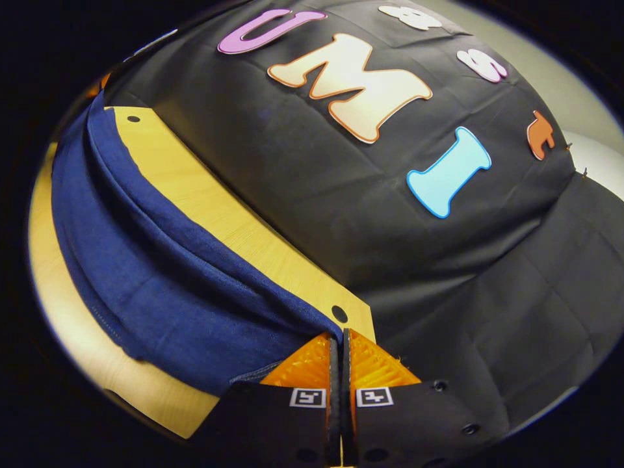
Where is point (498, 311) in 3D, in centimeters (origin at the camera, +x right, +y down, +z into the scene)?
(62.4, 30.1, 44.2)

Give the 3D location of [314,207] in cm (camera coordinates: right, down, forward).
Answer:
(0.5, -7.3, 48.9)

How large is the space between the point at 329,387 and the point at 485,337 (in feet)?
2.44

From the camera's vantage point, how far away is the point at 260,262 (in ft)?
1.42

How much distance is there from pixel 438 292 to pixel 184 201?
0.82 m

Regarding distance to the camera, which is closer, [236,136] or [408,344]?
[236,136]

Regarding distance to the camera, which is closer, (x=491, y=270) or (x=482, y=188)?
(x=482, y=188)

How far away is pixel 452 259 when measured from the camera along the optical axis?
0.54 m

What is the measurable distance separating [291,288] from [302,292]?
32 millimetres

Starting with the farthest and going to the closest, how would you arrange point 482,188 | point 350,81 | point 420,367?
point 420,367 → point 482,188 → point 350,81

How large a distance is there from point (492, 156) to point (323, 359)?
2.155 ft

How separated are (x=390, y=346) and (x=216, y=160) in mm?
950

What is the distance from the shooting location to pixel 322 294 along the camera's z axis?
0.51m

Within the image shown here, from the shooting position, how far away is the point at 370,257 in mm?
552

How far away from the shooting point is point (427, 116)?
35.9 cm

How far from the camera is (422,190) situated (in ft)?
1.43

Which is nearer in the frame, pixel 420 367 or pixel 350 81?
pixel 350 81

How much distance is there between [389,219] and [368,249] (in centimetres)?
11.1

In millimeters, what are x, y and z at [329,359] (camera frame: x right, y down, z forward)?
(7, 77, 93)

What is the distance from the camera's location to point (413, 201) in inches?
17.68

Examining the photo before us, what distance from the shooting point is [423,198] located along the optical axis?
0.44 meters

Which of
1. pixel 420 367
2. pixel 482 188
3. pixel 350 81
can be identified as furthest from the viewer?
pixel 420 367

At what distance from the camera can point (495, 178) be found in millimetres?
402
